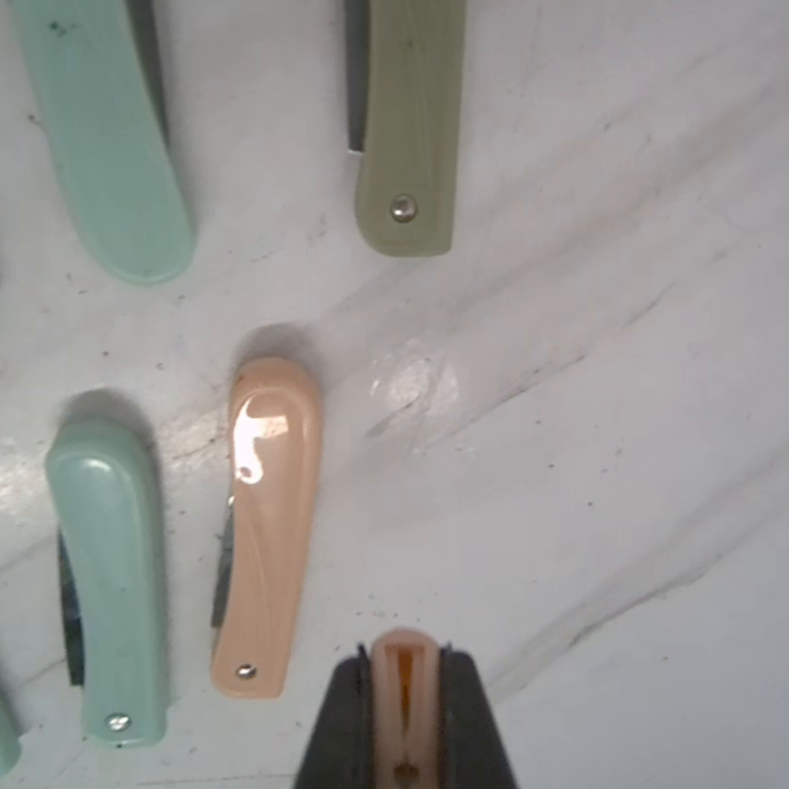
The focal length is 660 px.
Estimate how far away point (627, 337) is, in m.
0.18
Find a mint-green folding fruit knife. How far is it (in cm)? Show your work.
Pixel: (104, 488)
Edge pixels: (60, 587), (164, 576)
Size in the image = sqrt((164 - 60)^2 + (587 - 576)^2) = 105 px
Actual size: about 2.6 cm
Distance = focal length * actual size / size in the image = 660 * 2.6 / 105 = 16.3 cm
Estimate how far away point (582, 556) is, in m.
0.20
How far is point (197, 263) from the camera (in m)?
0.15
